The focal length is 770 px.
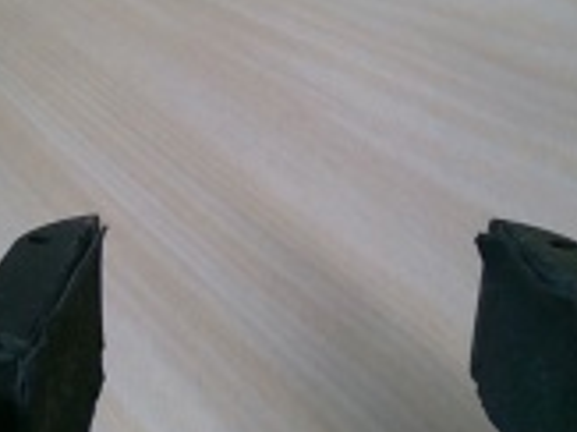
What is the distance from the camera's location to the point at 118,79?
213 mm

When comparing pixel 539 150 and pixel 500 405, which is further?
pixel 539 150

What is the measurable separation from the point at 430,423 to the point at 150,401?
5.9 centimetres

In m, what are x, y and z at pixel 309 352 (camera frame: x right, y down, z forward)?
(0.004, 0.028, 0.159)

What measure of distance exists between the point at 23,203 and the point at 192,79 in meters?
0.057

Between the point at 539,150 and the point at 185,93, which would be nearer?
the point at 539,150

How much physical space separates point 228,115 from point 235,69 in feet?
0.047

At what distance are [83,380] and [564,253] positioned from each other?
0.058 m

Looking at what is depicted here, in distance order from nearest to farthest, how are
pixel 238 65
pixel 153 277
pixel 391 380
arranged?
pixel 391 380 → pixel 153 277 → pixel 238 65

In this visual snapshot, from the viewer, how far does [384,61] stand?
18.7 centimetres

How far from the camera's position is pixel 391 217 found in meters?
0.167

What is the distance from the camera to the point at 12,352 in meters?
0.068

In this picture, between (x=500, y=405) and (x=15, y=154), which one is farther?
(x=15, y=154)

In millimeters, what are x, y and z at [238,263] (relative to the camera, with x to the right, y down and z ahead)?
(-12, 11, 174)

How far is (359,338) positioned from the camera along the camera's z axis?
15.7 centimetres

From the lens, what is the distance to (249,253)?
0.571 feet

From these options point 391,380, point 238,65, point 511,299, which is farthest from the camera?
point 238,65

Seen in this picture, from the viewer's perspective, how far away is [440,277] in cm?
15.8

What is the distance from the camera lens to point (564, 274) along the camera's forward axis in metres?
0.087

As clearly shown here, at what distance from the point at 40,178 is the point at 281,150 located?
69 millimetres

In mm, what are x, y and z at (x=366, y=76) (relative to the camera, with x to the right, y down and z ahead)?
(18, -33, 187)

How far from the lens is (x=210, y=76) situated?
0.202 m

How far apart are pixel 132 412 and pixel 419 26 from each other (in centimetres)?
11.2
